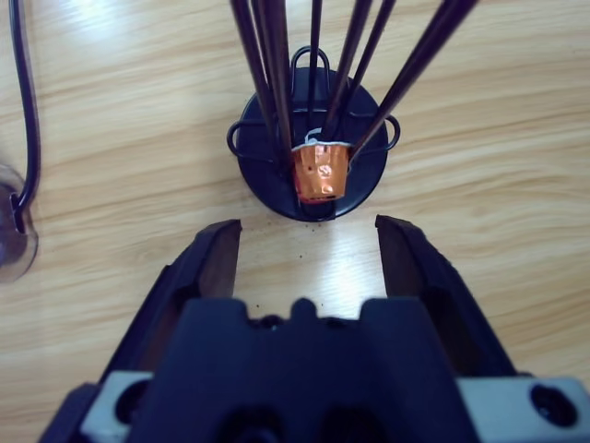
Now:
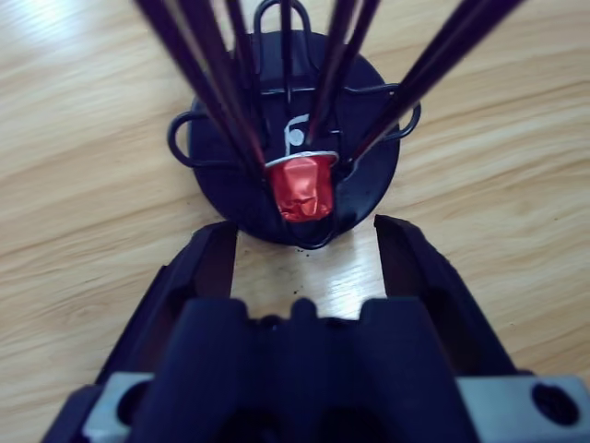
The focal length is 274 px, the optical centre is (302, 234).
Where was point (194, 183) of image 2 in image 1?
[237, 169]
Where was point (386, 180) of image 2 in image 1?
[375, 181]
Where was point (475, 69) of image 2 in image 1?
[451, 104]
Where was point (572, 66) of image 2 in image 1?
[533, 105]
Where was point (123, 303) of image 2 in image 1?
[177, 250]
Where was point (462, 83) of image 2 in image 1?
[440, 114]
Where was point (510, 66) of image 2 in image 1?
[480, 103]
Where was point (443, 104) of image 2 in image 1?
[424, 128]
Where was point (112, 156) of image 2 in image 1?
[180, 145]
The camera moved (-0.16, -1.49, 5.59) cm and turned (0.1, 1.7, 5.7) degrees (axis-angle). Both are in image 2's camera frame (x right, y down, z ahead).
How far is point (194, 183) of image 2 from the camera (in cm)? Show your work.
Same point in image 1: (237, 169)
Lens distortion: small
Without the rotation = (237, 169) rotated by (-0.1, -1.7, -5.7) degrees = (222, 176)
Shift in x = 222 - 194 = 28 px
Pixels from centre = 222 - 302 = -80 px
Depth = (focal length * move right - pixels from centre * move ahead) / shift = (274 * (-0.16) - (-80) * 5.59) / 28 = (-43.84 - (-447.2)) / 28 = 403.36 / 28 = 14.4 cm
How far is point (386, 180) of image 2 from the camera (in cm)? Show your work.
Same point in image 1: (375, 181)
Lens distortion: small
Without the rotation = (375, 181) rotated by (-0.1, -1.7, -5.7) degrees = (361, 175)
Shift in x = 361 - 386 = -25 px
Pixels from centre = 361 - 302 = 59 px
Depth = (focal length * move right - pixels from centre * move ahead) / shift = (274 * (-0.16) - 59 * 5.59) / (-25) = (-43.84 - 329.81) / (-25) = -373.65 / (-25) = 14.9 cm
